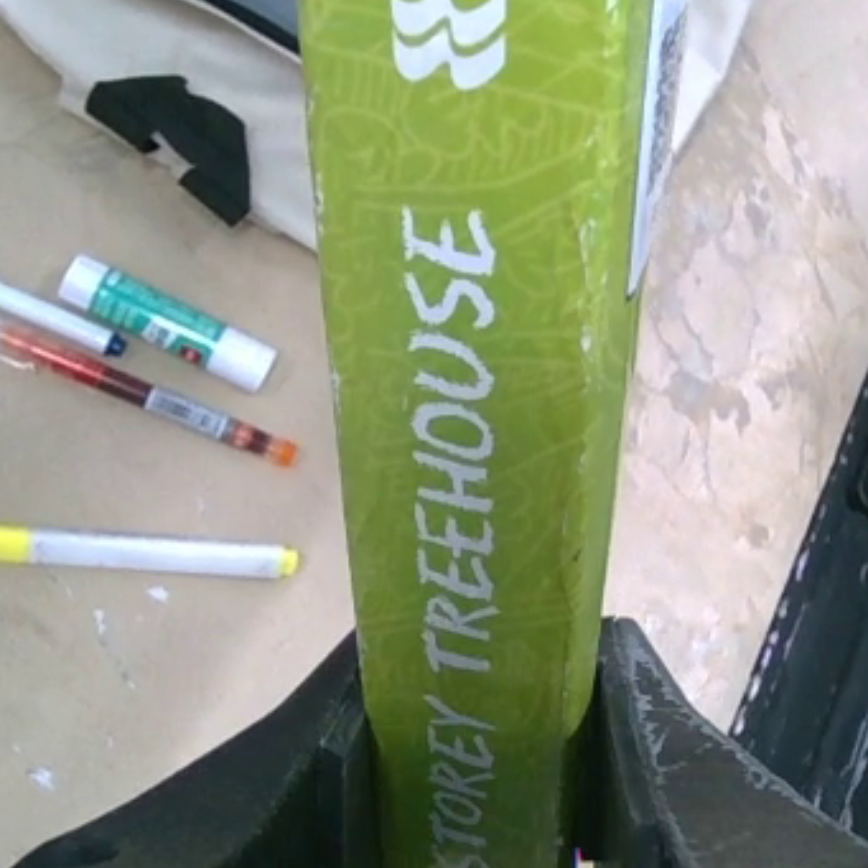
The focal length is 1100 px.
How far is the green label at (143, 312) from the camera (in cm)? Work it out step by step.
Actual span ~ 4.5 cm
Edges: (98, 290), (213, 346)
Apparent span = sqrt((213 - 98)**2 + (346 - 290)**2) = 128 px
Depth = focal length * actual span / apparent span = 1100 * 4.5 / 128 = 38.7 cm
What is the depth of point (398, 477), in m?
0.091
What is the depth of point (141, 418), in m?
0.411
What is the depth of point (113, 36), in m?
0.411
